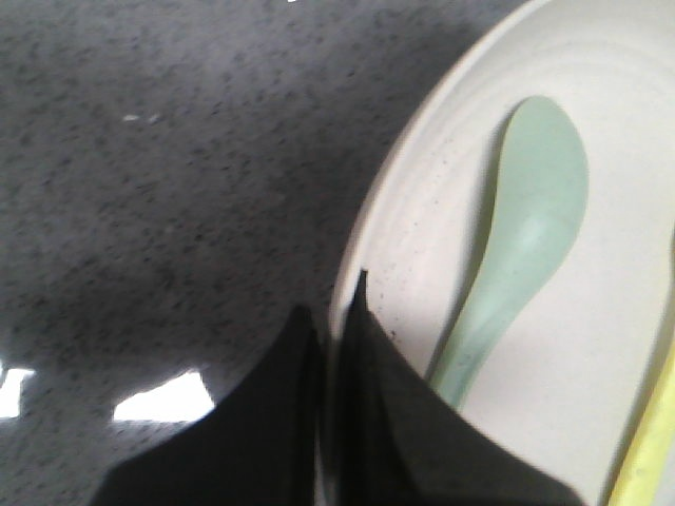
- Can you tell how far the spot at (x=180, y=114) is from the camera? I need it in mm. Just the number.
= 212
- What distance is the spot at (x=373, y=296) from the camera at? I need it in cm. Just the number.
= 15.5
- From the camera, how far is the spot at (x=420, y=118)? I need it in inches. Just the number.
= 4.9
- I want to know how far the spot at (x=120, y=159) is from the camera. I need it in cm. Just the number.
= 20.2
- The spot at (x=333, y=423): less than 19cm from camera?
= yep
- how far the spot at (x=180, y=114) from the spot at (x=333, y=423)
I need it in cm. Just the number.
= 14.9
